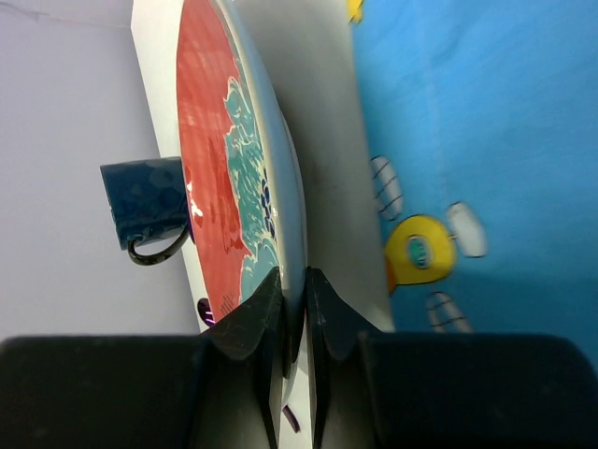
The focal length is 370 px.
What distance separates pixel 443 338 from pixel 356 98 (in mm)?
105

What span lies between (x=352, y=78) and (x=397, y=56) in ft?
0.07

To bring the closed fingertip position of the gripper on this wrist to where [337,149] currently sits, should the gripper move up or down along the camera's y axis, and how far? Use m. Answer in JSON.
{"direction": "up", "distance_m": 0.049}

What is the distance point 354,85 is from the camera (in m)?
0.12

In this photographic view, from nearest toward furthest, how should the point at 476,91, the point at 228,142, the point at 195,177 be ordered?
the point at 476,91 → the point at 228,142 → the point at 195,177

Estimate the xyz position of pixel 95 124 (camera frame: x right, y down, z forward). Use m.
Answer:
(-0.315, -0.154, 0.574)

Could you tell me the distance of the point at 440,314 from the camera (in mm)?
111

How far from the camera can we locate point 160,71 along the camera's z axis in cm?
43.8

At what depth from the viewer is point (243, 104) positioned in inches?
6.99

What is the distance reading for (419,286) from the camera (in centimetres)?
11.7

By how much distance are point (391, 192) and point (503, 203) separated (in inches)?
1.52

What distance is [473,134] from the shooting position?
0.09 metres

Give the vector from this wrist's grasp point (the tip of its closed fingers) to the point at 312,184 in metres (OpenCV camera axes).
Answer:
(0.007, -0.038, 0.015)

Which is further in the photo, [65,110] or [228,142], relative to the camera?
[65,110]

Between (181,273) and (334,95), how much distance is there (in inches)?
22.55

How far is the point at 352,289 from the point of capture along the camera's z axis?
0.15 metres

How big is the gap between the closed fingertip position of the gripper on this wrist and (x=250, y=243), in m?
0.06

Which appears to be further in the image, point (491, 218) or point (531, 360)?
point (491, 218)

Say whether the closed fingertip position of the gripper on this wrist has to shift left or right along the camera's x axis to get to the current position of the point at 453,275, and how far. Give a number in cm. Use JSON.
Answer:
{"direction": "right", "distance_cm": 4.4}

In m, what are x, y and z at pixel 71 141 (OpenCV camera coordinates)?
(-0.345, -0.125, 0.561)

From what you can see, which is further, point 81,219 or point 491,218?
point 81,219

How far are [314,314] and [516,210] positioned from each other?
0.178 feet

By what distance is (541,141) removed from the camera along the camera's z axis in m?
0.07

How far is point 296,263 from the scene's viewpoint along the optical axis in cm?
12.1

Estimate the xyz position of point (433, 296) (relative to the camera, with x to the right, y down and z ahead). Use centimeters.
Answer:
(4.2, 2.2, 11.2)

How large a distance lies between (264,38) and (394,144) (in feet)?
0.32

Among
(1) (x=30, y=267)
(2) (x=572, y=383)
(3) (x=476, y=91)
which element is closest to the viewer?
(2) (x=572, y=383)
